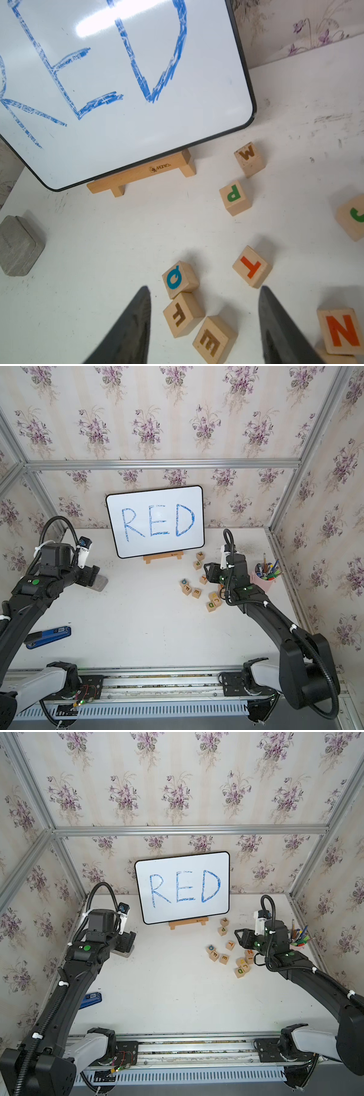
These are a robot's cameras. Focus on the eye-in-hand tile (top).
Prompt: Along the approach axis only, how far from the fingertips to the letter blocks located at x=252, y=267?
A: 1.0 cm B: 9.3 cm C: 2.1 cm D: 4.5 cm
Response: B: 9.3 cm

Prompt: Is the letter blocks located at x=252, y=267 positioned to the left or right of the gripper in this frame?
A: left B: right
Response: B: right

